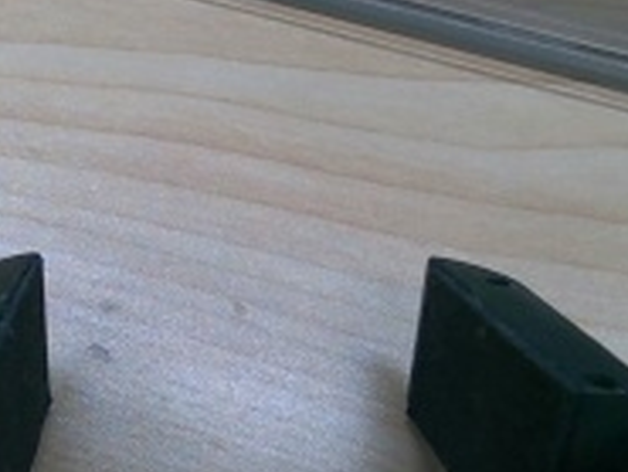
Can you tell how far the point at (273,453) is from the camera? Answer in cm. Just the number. 10.5
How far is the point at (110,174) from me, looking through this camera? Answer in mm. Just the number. 127
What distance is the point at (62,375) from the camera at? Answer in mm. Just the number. 106
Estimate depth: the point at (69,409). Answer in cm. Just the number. 10.3
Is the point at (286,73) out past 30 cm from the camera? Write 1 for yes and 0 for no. 0
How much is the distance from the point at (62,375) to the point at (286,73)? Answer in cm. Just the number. 7.3
